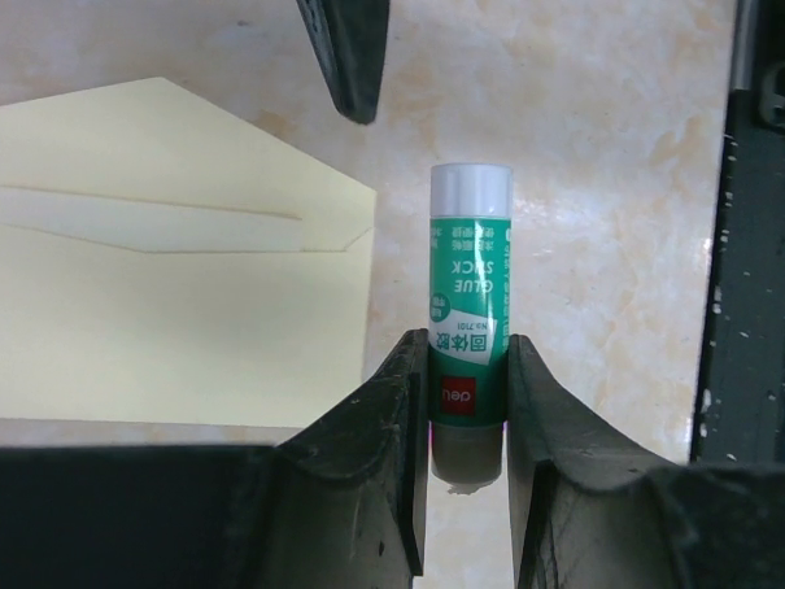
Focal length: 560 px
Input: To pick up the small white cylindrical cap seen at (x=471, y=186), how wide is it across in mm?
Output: 11 mm.
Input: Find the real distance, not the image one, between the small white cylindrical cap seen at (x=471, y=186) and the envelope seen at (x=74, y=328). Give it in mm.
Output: 242 mm.
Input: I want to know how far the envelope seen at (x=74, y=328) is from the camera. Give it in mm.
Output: 267 mm.
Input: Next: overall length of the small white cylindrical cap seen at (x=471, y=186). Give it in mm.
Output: 18 mm.
